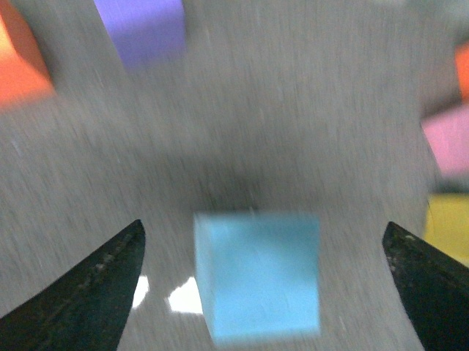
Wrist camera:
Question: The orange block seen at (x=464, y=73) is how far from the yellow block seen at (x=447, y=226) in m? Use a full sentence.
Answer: In the real scene, the yellow block seen at (x=447, y=226) and the orange block seen at (x=464, y=73) are separated by 0.187 m, point to point.

